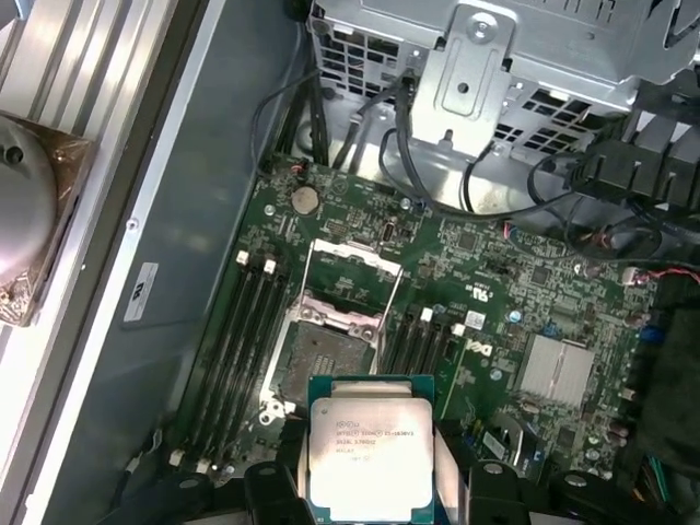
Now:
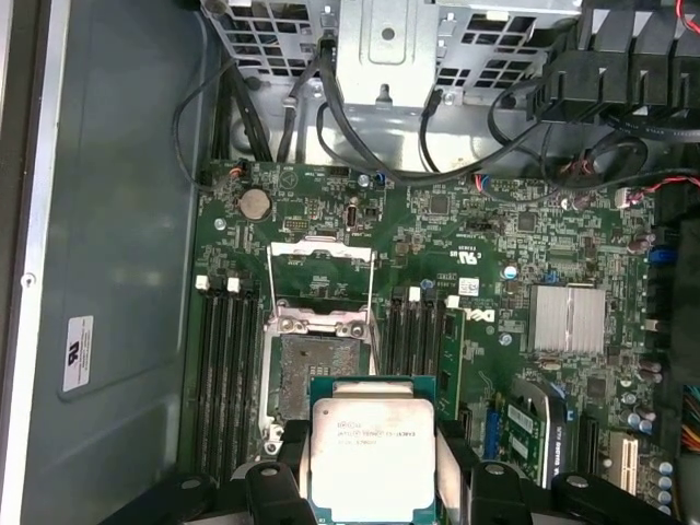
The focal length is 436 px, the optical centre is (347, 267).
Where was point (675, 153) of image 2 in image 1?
[686, 248]
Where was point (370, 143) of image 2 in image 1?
[420, 173]
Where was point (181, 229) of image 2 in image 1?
[236, 206]
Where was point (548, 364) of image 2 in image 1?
[528, 406]
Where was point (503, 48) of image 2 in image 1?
[557, 121]
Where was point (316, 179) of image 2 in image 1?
[364, 192]
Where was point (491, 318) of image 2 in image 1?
[488, 353]
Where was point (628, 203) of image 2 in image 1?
[633, 282]
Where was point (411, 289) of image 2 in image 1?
[425, 309]
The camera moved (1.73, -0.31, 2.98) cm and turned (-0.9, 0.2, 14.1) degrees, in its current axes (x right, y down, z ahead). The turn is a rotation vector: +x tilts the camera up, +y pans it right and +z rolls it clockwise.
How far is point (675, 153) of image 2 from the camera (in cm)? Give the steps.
In image 1: (686, 248)
Lens distortion: small
Corrected for the turn = (686, 248) rotated by (0.9, -0.2, -14.1) degrees = (669, 159)
Shift in x = 669 − 675 = -6 px, too small to triangulate
Depth ≈ 28.4 cm
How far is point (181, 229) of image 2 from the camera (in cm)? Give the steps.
In image 1: (236, 206)
Lens distortion: small
Corrected for the turn = (236, 206) rotated by (0.9, -0.2, -14.1) degrees = (222, 228)
Shift in x = 222 − 181 = 41 px
Pixels from centre = 222 − 347 = -125 px
Depth = (focal length × move right − pixels from centre × move ahead) / shift = (436 × 1.73 − (-125) × 2.98) / 41 = (754.28 − (-372.5)) / 41 = 1126.78 / 41 = 27.5 cm
